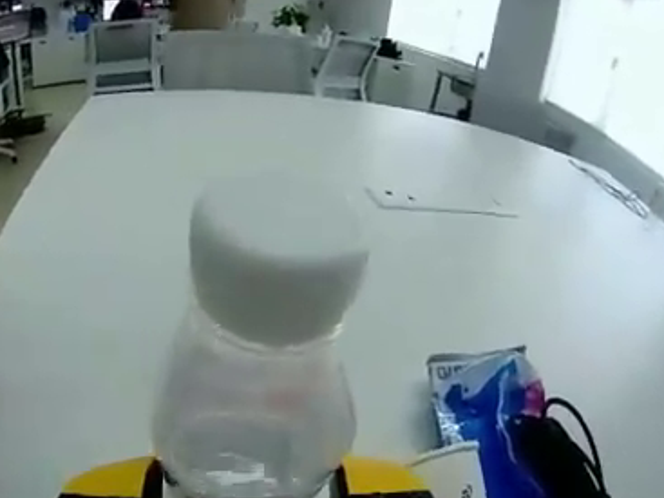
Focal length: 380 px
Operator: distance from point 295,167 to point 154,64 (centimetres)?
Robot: Around 219.2 centimetres.
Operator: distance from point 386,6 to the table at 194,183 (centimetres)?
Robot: Around 473.5 centimetres.
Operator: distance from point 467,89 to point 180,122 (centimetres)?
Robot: Around 275.3 centimetres.
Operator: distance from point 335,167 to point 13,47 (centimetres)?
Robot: Around 343.3 centimetres.
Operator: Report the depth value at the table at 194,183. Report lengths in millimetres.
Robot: Around 440 millimetres.
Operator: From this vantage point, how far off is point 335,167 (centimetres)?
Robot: Around 56.8 centimetres.
